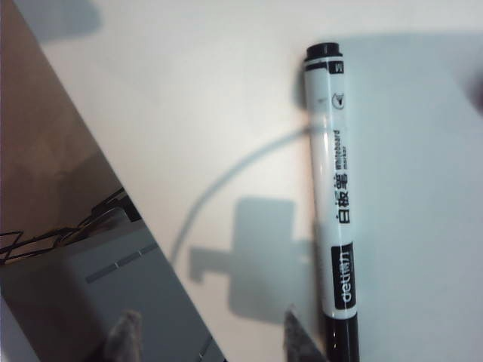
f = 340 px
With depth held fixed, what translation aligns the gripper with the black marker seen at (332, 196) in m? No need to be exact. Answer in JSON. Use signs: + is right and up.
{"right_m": 0.04, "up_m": 0.00}
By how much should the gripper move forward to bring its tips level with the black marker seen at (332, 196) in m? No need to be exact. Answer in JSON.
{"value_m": 0.05}
